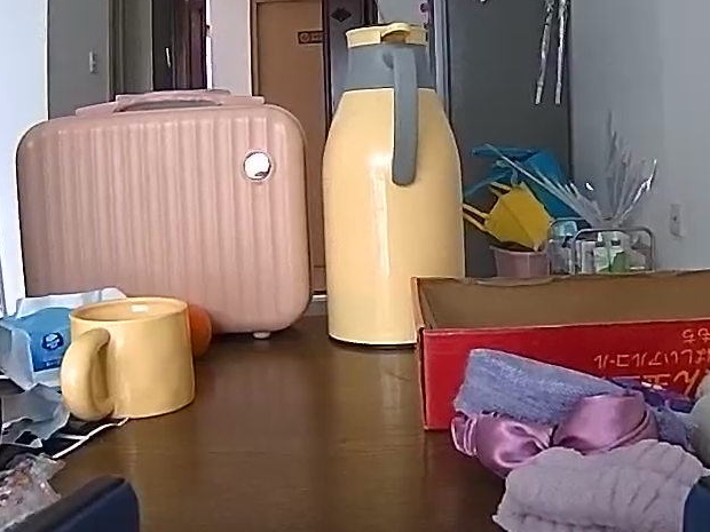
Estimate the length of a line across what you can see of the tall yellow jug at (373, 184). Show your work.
True span ~ 13.2 cm
Opposite edges: (324, 186), (461, 183)
Span in the image = sqrt((461 - 324)**2 + (186 - 183)**2) = 137 px
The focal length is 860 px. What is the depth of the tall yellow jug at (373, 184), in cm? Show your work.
Depth = focal length * true span / span in the image = 860 * 13.2 / 137 = 82.9 cm
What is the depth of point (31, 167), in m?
0.80
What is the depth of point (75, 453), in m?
0.54
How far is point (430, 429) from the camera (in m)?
0.58
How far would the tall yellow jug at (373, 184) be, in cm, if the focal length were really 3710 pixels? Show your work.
Depth = focal length * true span / span in the image = 3710 * 13.2 / 137 = 357.5 cm
